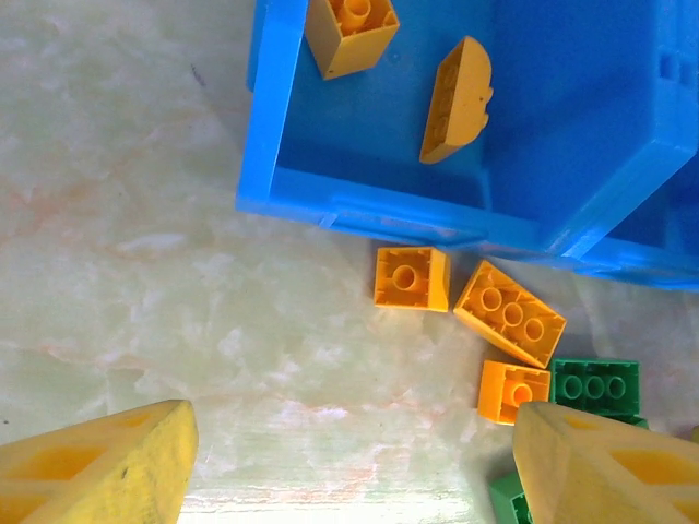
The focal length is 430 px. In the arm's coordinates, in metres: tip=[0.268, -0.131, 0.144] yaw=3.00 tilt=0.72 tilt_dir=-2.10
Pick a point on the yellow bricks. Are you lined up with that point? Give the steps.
Yellow bricks: at (510, 313)
Going straight down, the gripper lands at: (274, 354)
Offset right in the image ~ 0.130 m
Offset up in the image ~ 0.023 m
Image right, in the arm's axes = (cos(yaw), sin(yaw)) = (cos(3.00), sin(3.00)) = (-0.990, 0.141)
Image up, in the arm's axes = (-sin(yaw), cos(yaw)) = (-0.141, -0.990)
Move = offset right * image right + offset up * image up = 0.130 * (-0.990, 0.141) + 0.023 * (-0.141, -0.990) = (-0.132, -0.004) m
Goal = tip + move = (0.268, -0.131) + (-0.132, -0.004) = (0.136, -0.135) m
Distance to move = sqrt((-0.132)**2 + (-0.004)**2) = 0.132 m
Lined up (within 0.02 m)? 0.132 >= 0.02, so no
